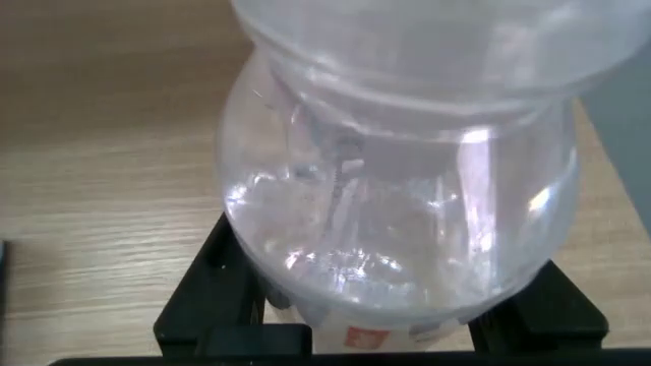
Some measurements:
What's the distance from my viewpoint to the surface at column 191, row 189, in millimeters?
Roughly 277 millimeters.

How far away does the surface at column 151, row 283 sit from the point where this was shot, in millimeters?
Roughly 249 millimeters.

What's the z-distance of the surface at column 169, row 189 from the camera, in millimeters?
Roughly 277 millimeters.

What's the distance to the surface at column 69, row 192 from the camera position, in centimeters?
Roughly 27.6 centimeters.

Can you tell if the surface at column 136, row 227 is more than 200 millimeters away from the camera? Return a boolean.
True

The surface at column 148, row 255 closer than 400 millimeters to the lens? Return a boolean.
True

